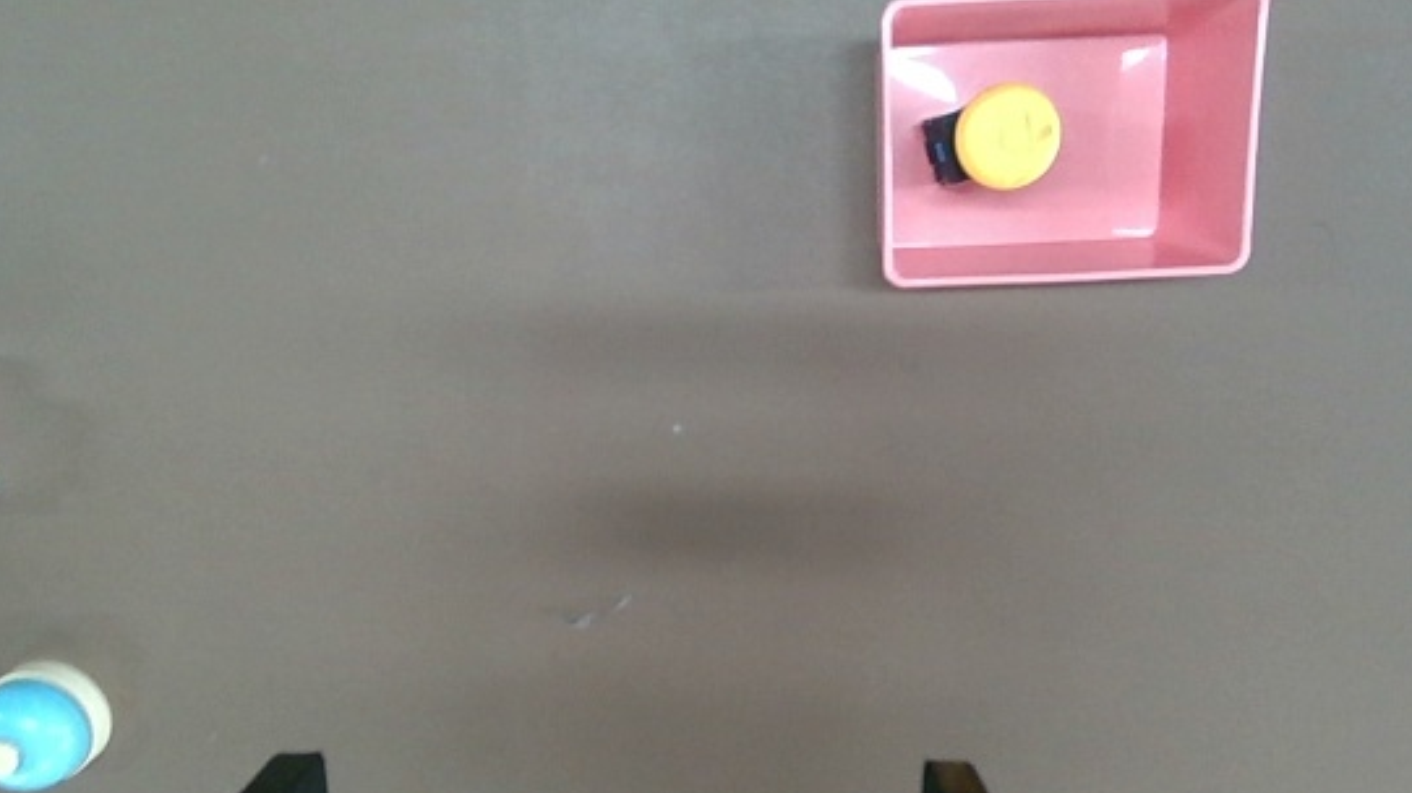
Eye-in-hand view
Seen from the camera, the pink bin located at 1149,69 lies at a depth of 44cm.
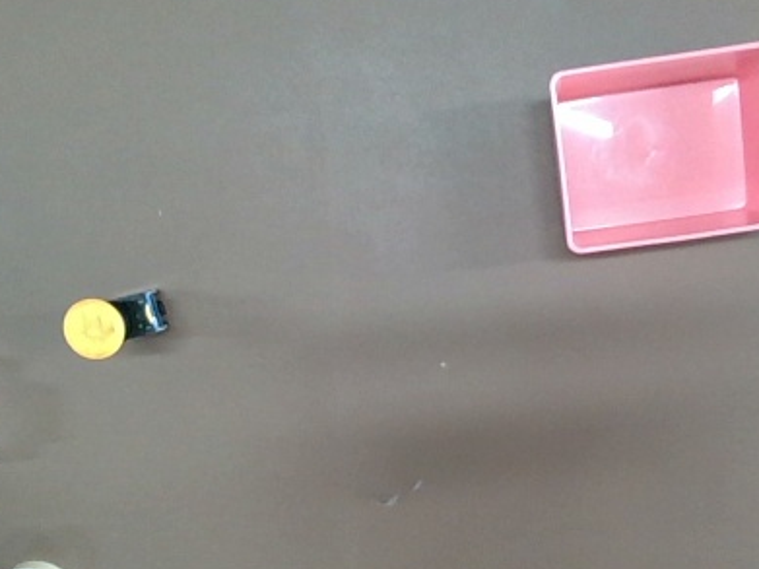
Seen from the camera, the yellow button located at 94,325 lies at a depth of 46cm.
